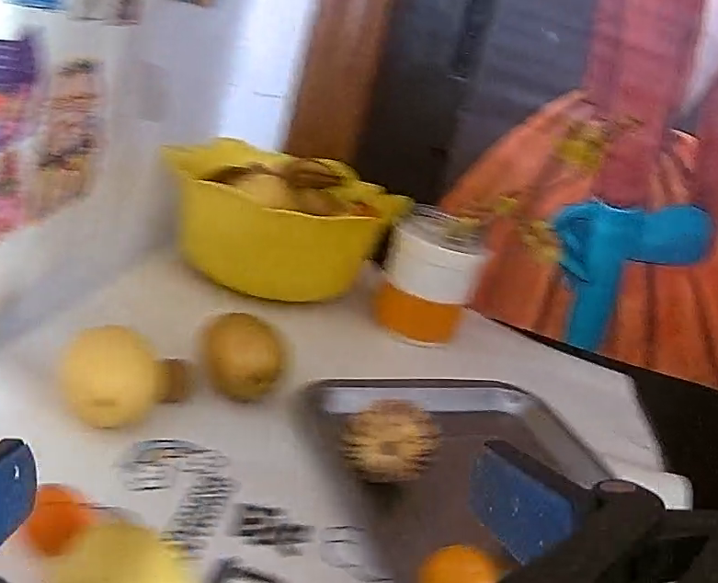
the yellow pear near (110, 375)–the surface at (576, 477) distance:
0.31 meters
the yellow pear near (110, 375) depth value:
0.33 meters
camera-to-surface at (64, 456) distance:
0.31 meters
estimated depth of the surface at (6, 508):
0.11 meters
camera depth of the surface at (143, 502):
0.31 meters
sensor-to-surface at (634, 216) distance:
0.88 meters
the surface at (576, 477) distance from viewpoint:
0.44 meters
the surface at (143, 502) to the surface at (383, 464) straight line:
0.13 meters
